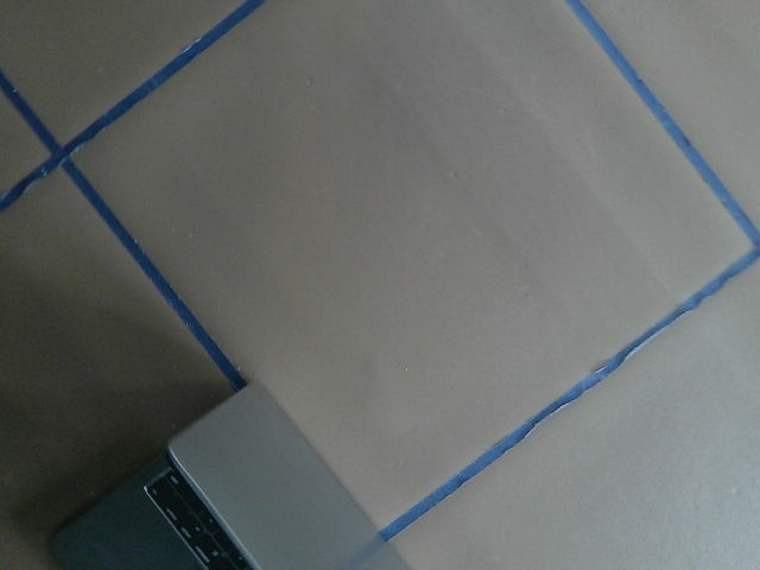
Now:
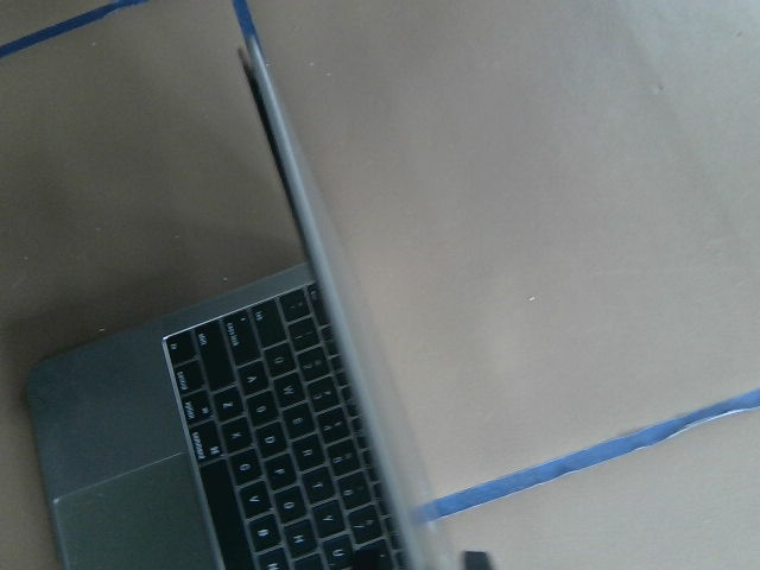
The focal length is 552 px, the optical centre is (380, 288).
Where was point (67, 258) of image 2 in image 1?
[39, 449]
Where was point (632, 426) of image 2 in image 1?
[497, 438]
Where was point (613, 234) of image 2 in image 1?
[450, 304]
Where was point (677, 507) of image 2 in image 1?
[538, 482]
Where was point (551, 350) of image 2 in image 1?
[429, 404]
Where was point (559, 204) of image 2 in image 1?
[405, 292]
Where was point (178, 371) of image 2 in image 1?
[165, 507]
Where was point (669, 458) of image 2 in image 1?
[526, 452]
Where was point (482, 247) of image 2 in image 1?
[358, 342]
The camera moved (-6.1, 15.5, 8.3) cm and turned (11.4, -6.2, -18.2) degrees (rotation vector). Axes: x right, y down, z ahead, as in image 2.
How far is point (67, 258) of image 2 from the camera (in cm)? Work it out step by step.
In image 1: (39, 449)
Lens distortion: small
With the camera's turn undone = (39, 449) rotated by (-11.4, 6.2, 18.2) degrees = (50, 451)
Shift in y = 451 - 258 = 193 px
Pixels from centre = 451 - 288 = 163 px
Depth = (focal length · move down - pixels from centre · move ahead) / shift = (552 · 15.5 - 163 · 8.3) / 193 = (8556 - 1352.9) / 193 = 7203.1 / 193 = 37.3 cm
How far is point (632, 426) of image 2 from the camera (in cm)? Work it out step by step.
In image 1: (497, 438)
Lens distortion: small
With the camera's turn undone = (497, 438) rotated by (-11.4, 6.2, 18.2) degrees = (495, 612)
Shift in y = 612 - 426 = 186 px
Pixels from centre = 612 - 288 = 324 px
Depth = (focal length · move down - pixels from centre · move ahead) / shift = (552 · 15.5 - 324 · 8.3) / 186 = (8556 - 2689.2) / 186 = 5866.8 / 186 = 31.5 cm
